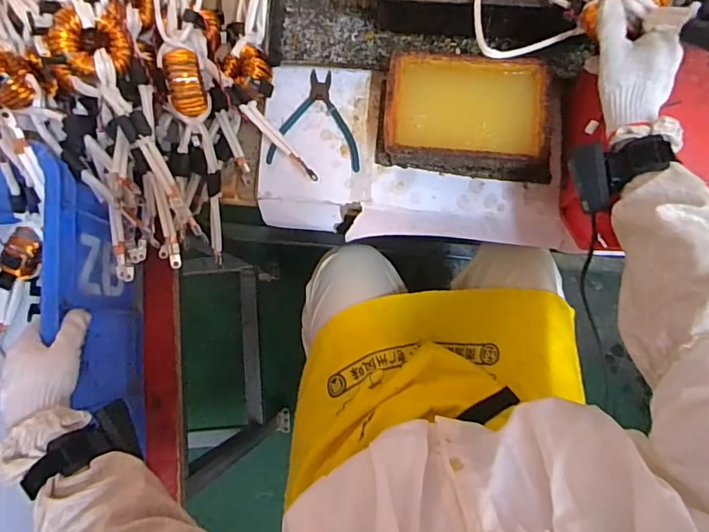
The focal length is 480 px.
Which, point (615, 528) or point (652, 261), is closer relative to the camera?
point (615, 528)

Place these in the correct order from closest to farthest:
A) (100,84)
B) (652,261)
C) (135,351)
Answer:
(652,261) < (100,84) < (135,351)

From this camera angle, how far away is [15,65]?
0.61 metres

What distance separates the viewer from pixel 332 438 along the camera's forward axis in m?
0.60

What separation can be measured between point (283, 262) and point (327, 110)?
75.1 cm

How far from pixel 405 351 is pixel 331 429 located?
0.15m

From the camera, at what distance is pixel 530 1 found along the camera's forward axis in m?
0.56

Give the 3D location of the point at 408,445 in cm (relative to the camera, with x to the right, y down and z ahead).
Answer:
(4.1, 13.3, 35.2)

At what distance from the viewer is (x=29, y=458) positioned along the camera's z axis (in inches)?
17.68

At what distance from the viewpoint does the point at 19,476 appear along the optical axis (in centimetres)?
44.9

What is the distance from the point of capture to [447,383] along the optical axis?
622mm

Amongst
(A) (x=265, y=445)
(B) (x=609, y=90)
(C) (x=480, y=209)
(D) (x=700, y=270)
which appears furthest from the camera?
(A) (x=265, y=445)

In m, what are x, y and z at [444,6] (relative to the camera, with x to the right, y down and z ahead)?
(0.115, -0.328, 0.597)

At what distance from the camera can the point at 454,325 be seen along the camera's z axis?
26.14 inches

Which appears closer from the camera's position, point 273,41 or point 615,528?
point 615,528

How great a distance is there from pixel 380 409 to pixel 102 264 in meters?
0.42

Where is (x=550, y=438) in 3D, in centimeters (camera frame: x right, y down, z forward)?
(13.4, 11.8, 31.8)

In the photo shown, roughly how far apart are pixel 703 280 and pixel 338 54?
533 millimetres

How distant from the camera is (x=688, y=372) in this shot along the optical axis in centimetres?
32.3

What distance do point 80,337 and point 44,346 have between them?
0.106 feet

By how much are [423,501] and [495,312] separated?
375 mm

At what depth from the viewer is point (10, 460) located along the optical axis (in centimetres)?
44.3
